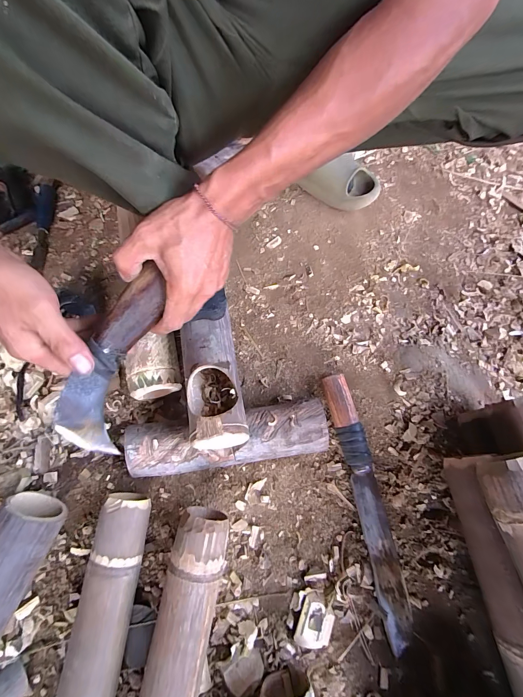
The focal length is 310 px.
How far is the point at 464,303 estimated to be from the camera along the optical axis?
1.722 feet

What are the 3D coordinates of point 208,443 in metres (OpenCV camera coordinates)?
(-0.063, 0.114, 0.365)

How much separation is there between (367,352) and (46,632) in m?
0.576

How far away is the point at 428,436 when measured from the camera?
0.453m

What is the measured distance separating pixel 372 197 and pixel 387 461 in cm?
45.5

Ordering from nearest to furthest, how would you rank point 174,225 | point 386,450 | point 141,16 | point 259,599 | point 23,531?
point 141,16, point 174,225, point 23,531, point 259,599, point 386,450

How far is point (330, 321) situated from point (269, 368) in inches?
5.15

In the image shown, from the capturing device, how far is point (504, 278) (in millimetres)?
530

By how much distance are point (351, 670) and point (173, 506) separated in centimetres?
29.1

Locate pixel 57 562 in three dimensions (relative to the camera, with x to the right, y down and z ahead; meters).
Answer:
(-0.275, 0.290, 0.411)

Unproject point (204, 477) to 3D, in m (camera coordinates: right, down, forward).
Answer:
(-0.083, 0.187, 0.443)

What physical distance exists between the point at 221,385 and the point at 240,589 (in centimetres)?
26.5

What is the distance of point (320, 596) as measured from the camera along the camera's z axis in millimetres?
388

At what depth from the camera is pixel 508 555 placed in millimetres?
312

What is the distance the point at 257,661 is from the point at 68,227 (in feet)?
2.473

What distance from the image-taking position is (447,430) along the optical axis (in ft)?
1.491

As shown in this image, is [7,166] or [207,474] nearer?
[207,474]

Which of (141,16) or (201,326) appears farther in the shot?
(201,326)

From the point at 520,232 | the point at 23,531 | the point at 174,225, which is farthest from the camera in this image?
the point at 520,232

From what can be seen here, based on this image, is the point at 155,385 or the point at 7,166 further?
the point at 7,166

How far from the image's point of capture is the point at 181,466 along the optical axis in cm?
40.9

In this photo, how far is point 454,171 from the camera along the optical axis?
24.08 inches

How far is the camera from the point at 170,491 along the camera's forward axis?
438mm
